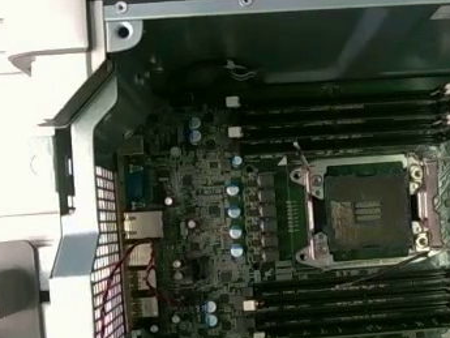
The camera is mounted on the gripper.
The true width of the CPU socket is 7.9 cm.
